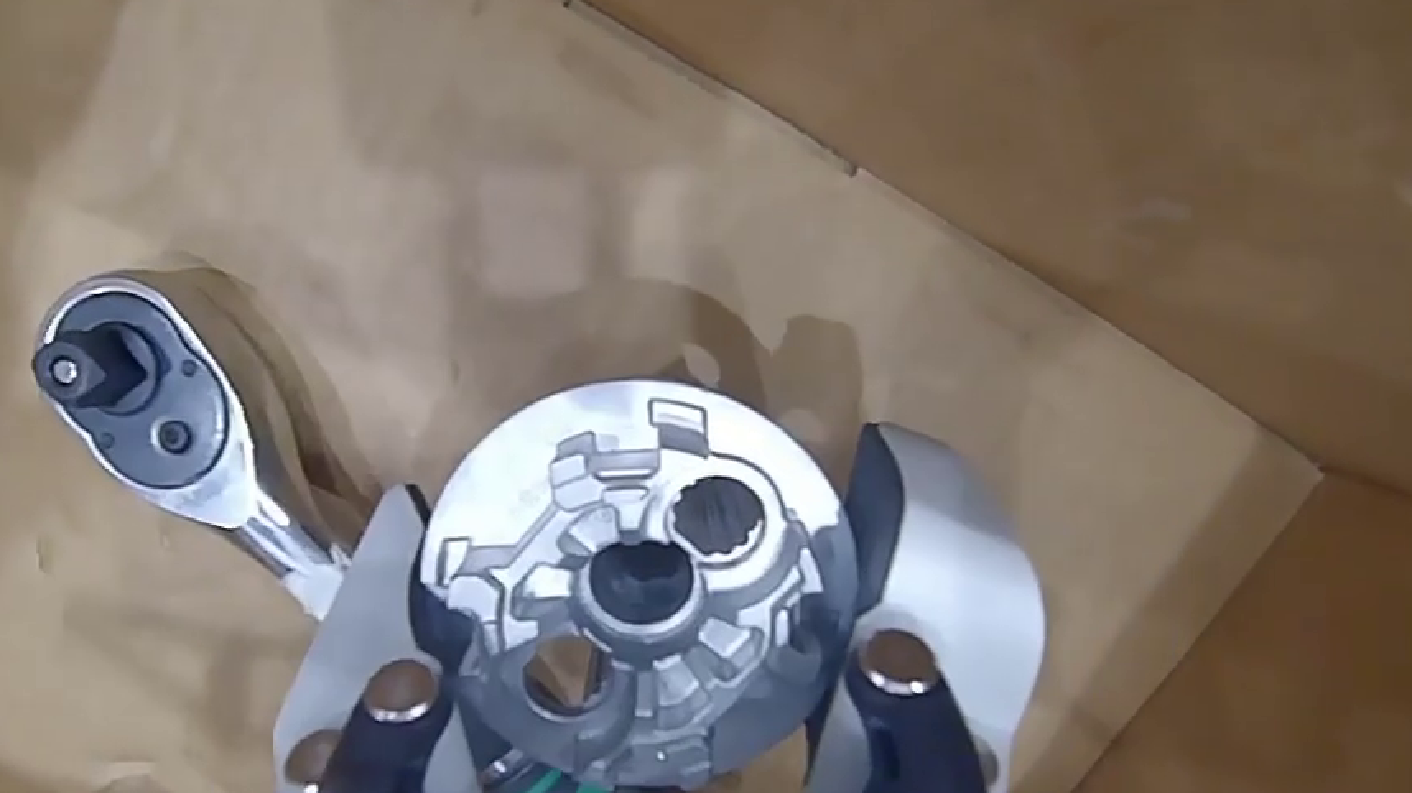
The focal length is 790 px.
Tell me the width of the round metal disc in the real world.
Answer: roughly 2.0 in
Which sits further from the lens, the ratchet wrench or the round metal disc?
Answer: the ratchet wrench
